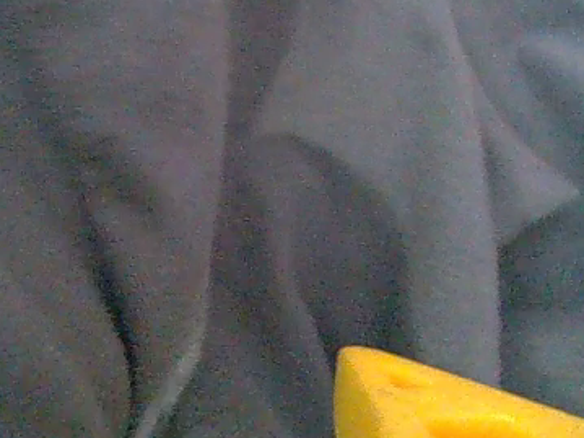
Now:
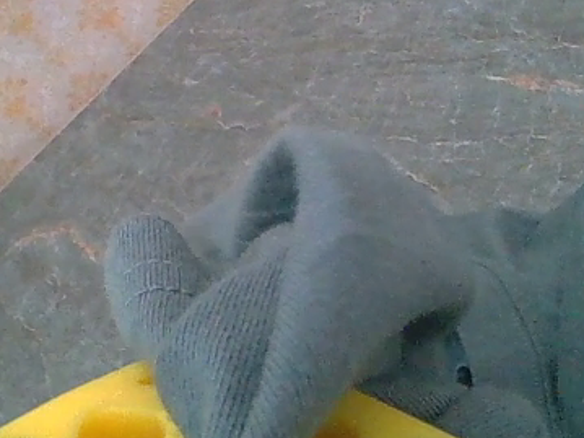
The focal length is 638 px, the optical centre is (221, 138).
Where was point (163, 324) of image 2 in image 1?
moved
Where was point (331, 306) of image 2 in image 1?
moved
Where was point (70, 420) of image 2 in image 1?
on the gripper
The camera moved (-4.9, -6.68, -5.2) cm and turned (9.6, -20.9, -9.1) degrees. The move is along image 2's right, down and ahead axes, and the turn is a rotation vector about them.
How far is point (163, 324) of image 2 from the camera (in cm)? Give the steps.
Same point in image 1: it moved, so can't triangulate
Depth by eye ~ 7.5 cm
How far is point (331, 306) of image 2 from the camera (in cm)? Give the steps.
Same point in image 1: it moved, so can't triangulate
Depth by eye ~ 6.8 cm
